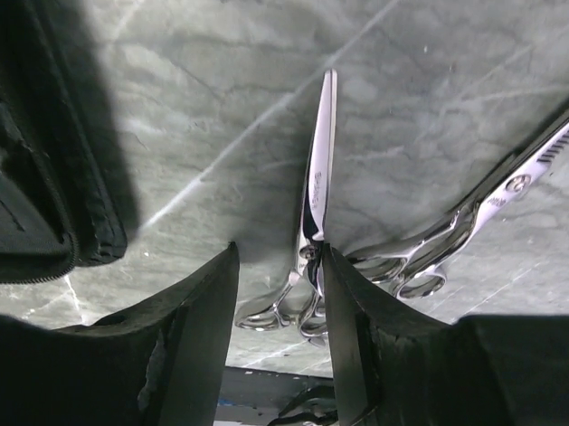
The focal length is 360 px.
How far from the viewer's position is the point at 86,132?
0.10m

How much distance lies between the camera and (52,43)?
0.09m

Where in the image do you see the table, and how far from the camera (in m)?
(222, 104), 0.100 m

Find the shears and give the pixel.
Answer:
[484, 218]

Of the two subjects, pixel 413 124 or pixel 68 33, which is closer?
pixel 68 33

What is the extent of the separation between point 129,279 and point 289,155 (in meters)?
0.10

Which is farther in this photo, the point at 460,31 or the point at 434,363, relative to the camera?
the point at 460,31

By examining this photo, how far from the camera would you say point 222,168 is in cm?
11.7

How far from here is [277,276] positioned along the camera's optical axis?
0.17 metres

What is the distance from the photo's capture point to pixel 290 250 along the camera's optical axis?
0.15 meters

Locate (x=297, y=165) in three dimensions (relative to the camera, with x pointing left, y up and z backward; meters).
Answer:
(-0.004, 0.016, -0.117)

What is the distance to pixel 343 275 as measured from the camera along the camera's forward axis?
10.8 cm

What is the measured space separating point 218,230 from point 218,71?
64mm

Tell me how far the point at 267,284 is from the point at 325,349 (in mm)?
88

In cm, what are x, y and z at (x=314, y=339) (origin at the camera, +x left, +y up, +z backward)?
(-1.8, -7.7, -21.5)

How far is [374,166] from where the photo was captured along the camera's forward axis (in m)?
0.12

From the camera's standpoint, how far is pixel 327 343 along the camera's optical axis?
0.22 m

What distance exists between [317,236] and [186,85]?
7.1 centimetres

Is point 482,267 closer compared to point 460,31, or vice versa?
point 460,31
